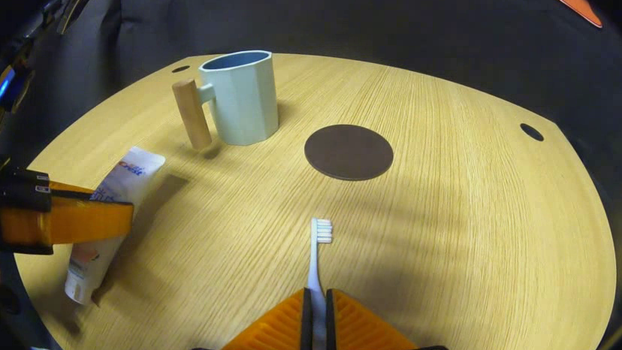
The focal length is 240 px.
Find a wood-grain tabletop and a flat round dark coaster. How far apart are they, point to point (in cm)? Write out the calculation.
Wood-grain tabletop: at (469, 229), depth ≈ 17.0 cm
Flat round dark coaster: at (348, 152), depth ≈ 23.6 cm
Offset across the image ≈ 12.5 cm
Depth offset = 23.6 - 17.0 = 6.6 cm
Total distance = √(offset across the image² + depth offset²) = √(12.5² + 6.6²) = 14.1 cm
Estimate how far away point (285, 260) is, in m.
0.16
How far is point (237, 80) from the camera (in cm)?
18.6
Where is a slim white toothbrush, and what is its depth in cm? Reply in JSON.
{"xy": [315, 273], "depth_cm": 14.9}
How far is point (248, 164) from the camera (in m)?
0.23
